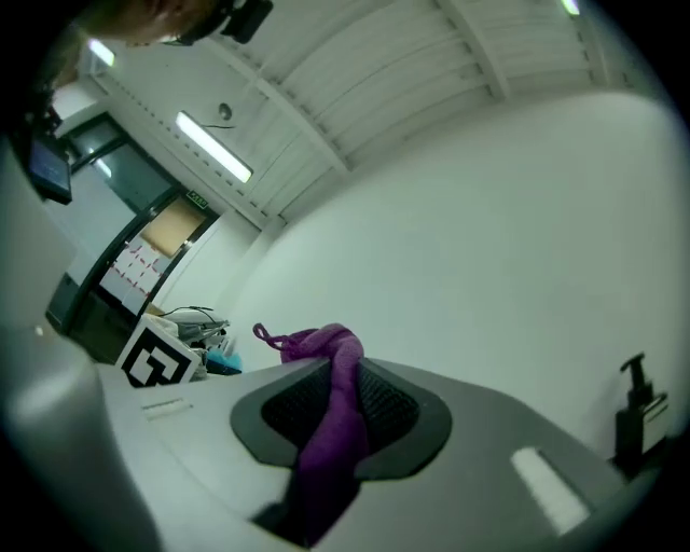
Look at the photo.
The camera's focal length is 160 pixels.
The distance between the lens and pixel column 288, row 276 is 39.6 inches.
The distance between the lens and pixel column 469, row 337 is 9.6 inches.
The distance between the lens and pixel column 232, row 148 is 63.4 inches.
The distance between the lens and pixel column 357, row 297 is 19.8 inches.
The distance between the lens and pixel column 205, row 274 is 65.3 inches.
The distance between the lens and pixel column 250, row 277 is 70.3 inches.
